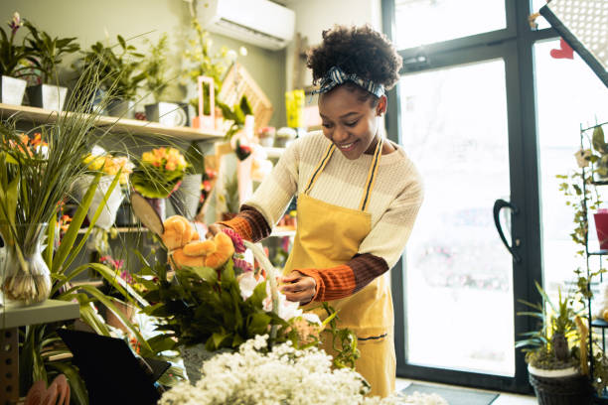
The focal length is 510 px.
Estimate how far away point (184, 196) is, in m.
2.82
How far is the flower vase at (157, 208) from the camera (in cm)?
276.4
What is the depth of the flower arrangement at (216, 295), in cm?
87.5
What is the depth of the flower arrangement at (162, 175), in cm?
262.3
